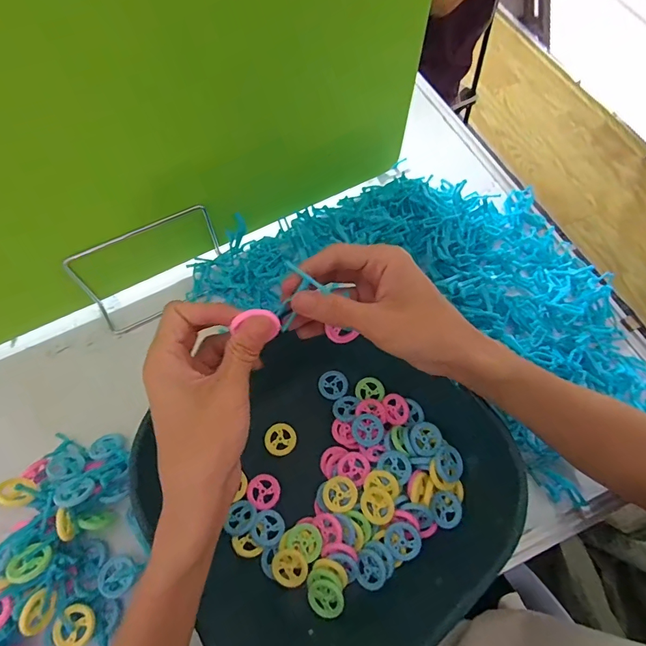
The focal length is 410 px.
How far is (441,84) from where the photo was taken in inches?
36.99

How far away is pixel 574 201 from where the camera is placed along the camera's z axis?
1184 mm

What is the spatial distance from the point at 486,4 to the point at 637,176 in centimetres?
75.2

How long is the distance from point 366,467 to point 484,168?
0.435 metres

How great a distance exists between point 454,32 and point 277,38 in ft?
1.988

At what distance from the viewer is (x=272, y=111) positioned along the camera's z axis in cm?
47.4

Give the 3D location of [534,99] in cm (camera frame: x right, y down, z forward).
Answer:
(71.1, -75.1, 137.1)

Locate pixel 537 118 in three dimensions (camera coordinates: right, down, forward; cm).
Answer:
(70.6, -67.2, 134.5)

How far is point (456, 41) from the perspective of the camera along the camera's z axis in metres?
0.869

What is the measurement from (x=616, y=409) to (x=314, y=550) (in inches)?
10.33

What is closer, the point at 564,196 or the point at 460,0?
the point at 460,0

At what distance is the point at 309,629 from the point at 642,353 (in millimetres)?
427

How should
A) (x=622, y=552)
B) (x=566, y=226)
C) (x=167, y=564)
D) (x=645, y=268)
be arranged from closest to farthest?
(x=167, y=564), (x=622, y=552), (x=645, y=268), (x=566, y=226)

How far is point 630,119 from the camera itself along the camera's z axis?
6.657ft

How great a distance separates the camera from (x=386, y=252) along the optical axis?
0.883 ft

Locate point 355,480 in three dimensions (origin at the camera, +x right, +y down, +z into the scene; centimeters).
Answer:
(2.9, 14.0, 36.1)

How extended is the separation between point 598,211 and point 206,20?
1.169 meters

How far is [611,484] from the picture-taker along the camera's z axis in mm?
333

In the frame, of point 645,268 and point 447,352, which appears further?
point 645,268

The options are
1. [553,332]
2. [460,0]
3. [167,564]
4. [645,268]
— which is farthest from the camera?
[645,268]

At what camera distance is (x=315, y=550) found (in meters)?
0.341

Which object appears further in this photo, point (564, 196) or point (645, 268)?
point (564, 196)

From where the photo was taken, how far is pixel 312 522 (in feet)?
1.148
